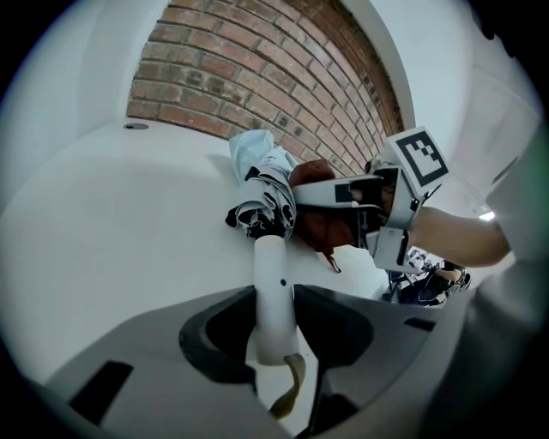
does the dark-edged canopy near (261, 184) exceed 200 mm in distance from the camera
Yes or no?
No
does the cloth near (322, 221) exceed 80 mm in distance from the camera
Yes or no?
Yes
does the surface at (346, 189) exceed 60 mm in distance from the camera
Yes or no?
Yes
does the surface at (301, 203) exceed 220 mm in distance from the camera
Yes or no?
No
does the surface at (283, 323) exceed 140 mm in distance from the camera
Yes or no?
No
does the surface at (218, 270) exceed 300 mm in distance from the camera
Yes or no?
No
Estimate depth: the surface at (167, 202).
137 mm
